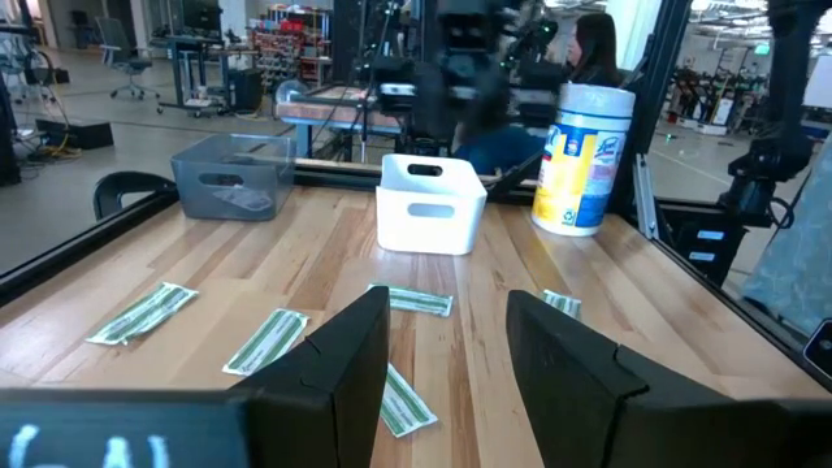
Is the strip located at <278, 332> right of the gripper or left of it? Left
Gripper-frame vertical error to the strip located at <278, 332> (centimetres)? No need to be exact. 15 cm down
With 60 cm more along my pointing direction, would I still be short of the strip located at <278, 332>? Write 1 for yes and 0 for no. 0
